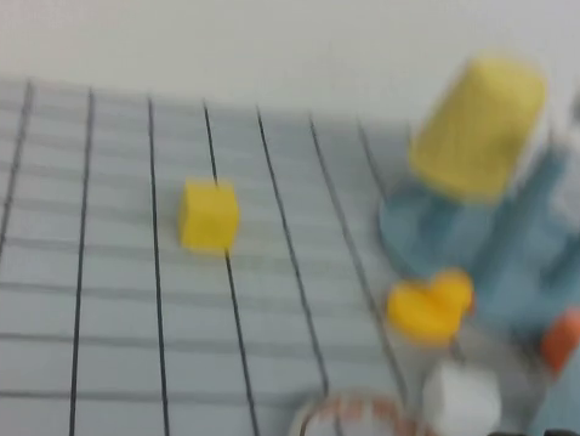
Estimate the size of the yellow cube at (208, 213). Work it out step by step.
Actual size ≈ 5.0 cm
Edge pixels: (205, 251), (212, 181)
Apparent size = √((212 − 205)² + (251 − 181)²) = 70 px
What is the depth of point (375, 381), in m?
0.45
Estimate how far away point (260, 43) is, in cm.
61.4
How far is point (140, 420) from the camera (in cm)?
39.0
